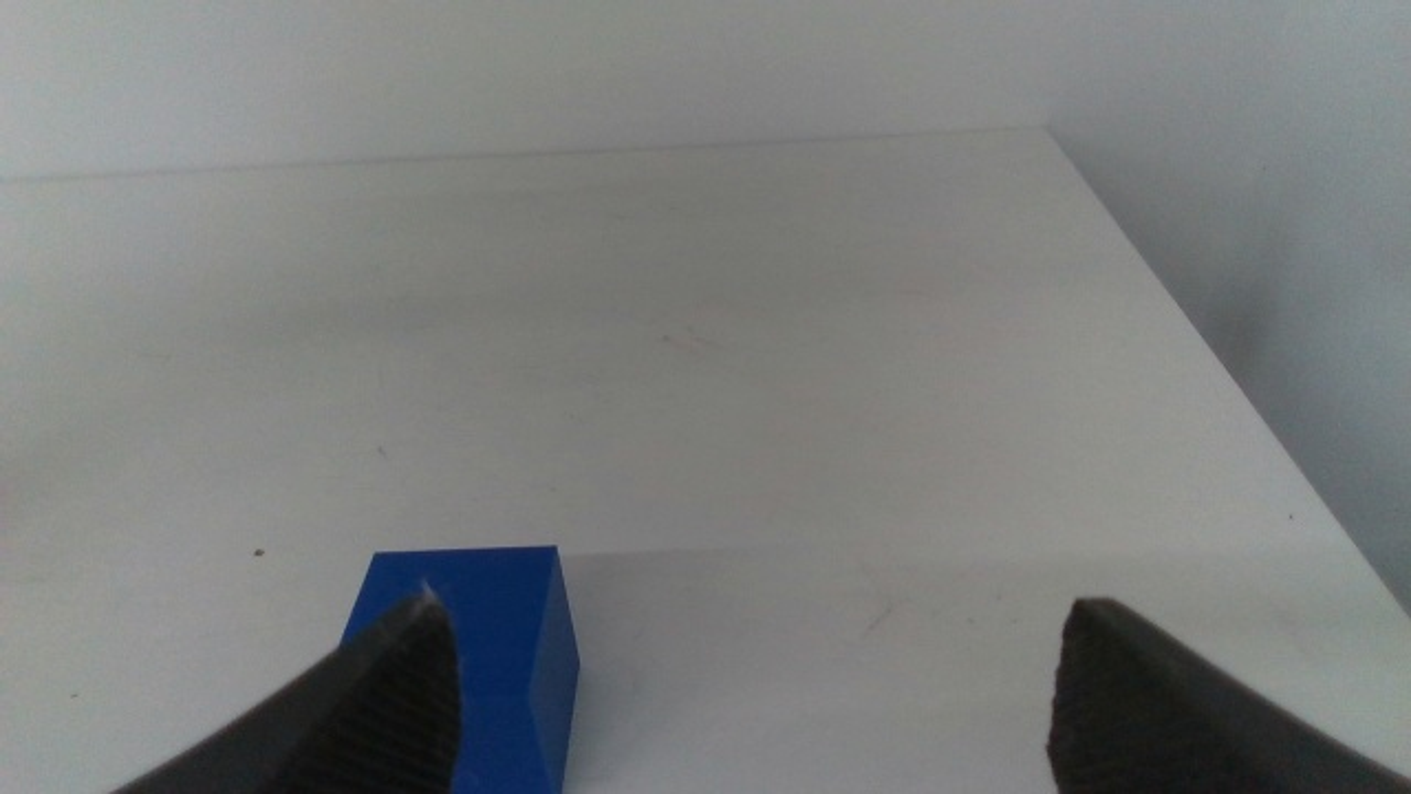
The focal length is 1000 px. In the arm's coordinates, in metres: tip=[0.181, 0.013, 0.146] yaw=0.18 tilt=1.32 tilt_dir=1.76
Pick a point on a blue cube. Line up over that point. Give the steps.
Blue cube: pixel (477, 660)
Spot straight below the gripper: below the image
Offset right in the image ≈ -0.068 m
Offset up in the image ≈ 0.087 m
Image right, in the arm's axes = (cos(yaw), sin(yaw)) = (cos(0.18), sin(0.18)) = (0.984, 0.179)
Image up, in the arm's axes = (-sin(yaw), cos(yaw)) = (-0.179, 0.984)
Move = offset right · image right + offset up · image up = -0.068 · (0.984, 0.179) + 0.087 · (-0.179, 0.984) = (-0.082, 0.073) m
Goal = tip + move = (0.181, 0.013) + (-0.082, 0.073) = (0.099, 0.086) m
Distance to move = √((-0.082)² + 0.073²) = 0.110 m
Lined up to begin with (within 0.02 m)? 0.110 ≥ 0.02, so no
